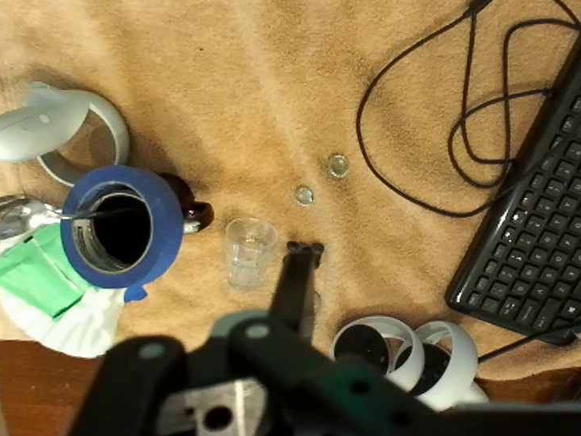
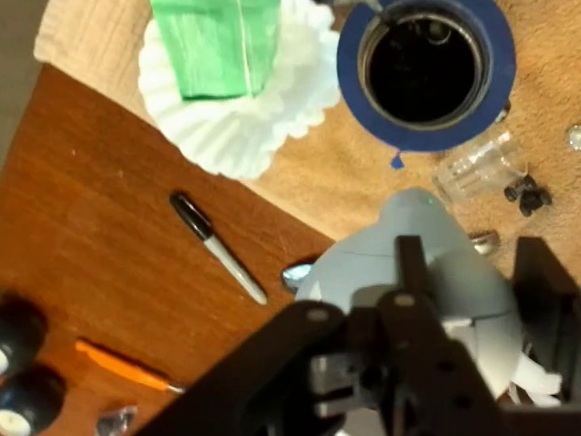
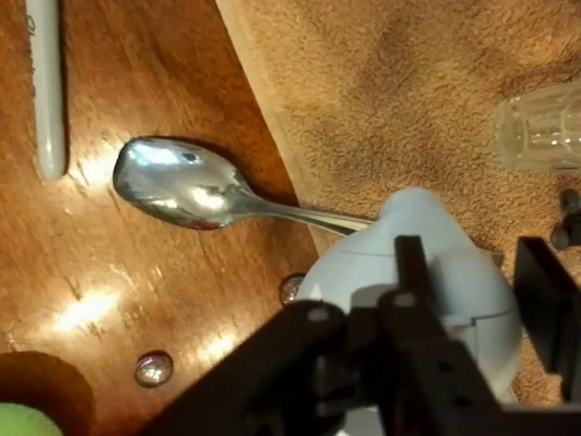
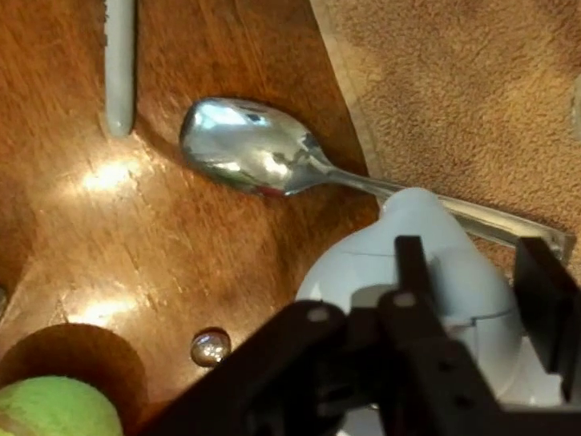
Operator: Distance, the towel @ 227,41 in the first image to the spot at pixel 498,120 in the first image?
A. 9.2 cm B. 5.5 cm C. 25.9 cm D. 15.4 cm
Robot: C. 25.9 cm
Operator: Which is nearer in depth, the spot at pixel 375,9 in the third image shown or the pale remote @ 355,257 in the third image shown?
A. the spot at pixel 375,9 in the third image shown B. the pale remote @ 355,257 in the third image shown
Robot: B. the pale remote @ 355,257 in the third image shown
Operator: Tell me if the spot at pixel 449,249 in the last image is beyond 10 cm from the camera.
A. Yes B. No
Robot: A. Yes
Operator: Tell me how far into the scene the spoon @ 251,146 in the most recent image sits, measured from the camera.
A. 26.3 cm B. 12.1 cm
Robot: A. 26.3 cm
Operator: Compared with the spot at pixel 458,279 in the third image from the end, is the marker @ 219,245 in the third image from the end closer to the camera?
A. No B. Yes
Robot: A. No
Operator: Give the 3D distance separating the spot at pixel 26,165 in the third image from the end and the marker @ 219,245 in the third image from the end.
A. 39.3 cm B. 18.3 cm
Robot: B. 18.3 cm
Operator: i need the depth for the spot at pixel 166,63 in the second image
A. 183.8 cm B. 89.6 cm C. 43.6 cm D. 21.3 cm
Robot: C. 43.6 cm
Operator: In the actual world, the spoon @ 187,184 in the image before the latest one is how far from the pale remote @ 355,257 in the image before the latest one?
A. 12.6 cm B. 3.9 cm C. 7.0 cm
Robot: A. 12.6 cm
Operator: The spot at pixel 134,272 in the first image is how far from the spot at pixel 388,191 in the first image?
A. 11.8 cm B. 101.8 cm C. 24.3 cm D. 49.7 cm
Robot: C. 24.3 cm
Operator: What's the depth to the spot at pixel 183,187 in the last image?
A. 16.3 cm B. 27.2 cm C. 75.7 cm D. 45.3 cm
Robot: B. 27.2 cm
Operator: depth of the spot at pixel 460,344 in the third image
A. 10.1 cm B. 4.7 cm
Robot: A. 10.1 cm
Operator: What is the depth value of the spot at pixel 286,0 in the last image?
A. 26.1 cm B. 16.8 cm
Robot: A. 26.1 cm
